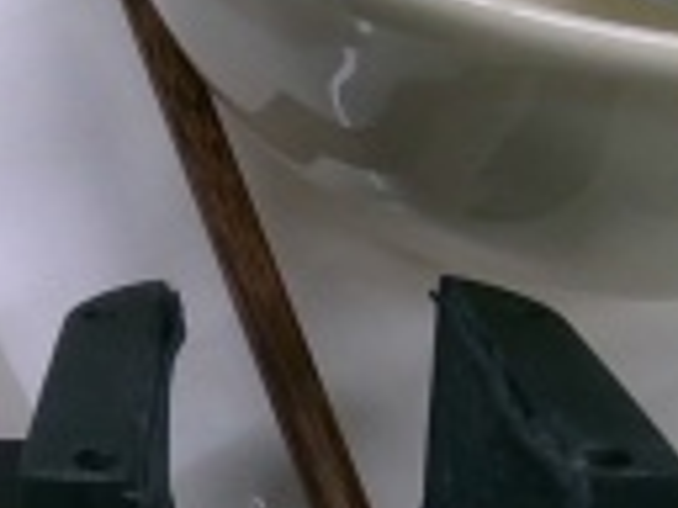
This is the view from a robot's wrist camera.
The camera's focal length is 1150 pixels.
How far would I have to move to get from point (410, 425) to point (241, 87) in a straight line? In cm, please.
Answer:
Estimated: 4.6 cm.
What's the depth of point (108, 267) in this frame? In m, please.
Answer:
0.143 m, roughly.
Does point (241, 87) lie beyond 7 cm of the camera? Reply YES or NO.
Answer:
YES.
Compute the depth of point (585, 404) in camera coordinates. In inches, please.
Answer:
That's 3.2 in.
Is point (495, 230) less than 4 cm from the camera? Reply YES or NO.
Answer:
NO.
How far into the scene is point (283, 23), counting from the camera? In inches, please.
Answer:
Close to 3.6 in.
